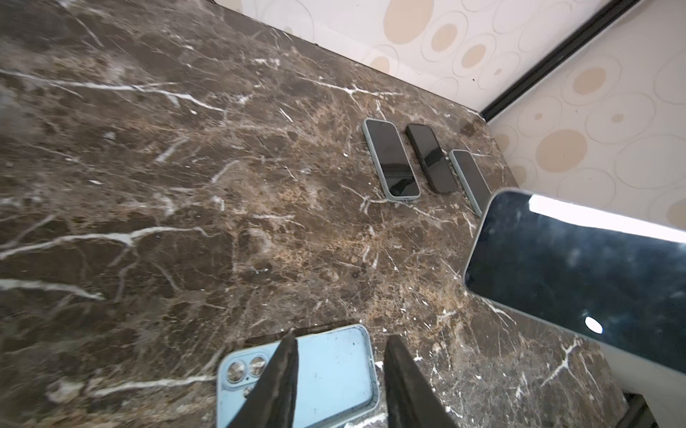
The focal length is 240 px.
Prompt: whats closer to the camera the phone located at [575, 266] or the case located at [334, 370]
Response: The phone.

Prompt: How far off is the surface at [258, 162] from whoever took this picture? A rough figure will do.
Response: 30 cm.

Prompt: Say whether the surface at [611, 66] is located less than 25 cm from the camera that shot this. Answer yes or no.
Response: No.

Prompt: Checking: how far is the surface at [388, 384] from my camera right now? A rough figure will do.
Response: 9 cm.

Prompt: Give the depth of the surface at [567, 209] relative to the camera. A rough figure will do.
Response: 15 cm.

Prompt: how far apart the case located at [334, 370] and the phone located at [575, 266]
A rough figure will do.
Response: 21 cm.

